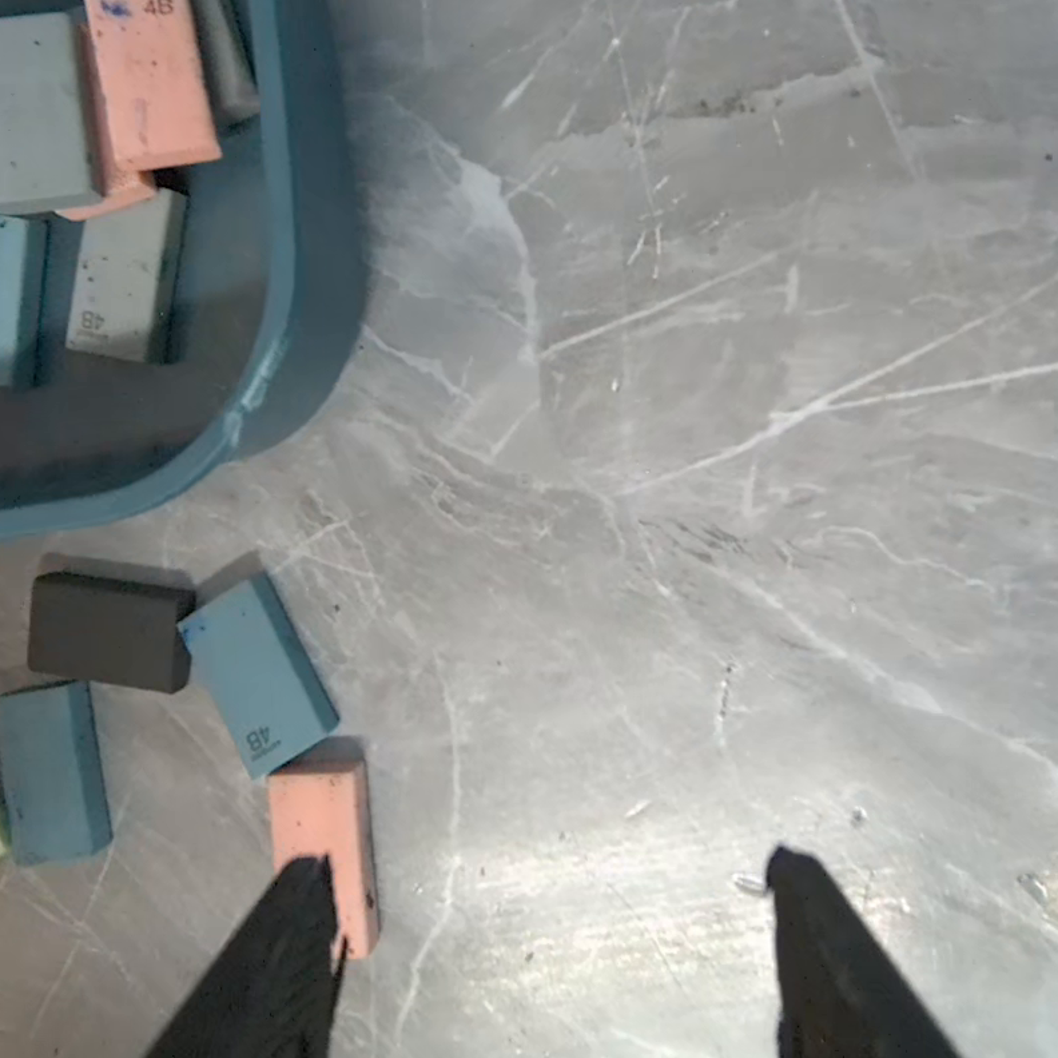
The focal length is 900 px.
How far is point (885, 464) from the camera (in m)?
0.22
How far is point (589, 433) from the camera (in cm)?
23.2
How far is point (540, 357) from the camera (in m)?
0.23
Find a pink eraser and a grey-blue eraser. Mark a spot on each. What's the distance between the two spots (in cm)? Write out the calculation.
Pink eraser: pixel (158, 122), depth: about 22.6 cm
Grey-blue eraser: pixel (247, 656), depth: about 23.8 cm
Difference across the image: about 12.9 cm
Depth difference = 23.8 - 22.6 = 1.2 cm
Total distance = sqrt(difference across the image^2 + depth difference^2) = sqrt(12.9^2 + 1.2^2) = 13.0 cm
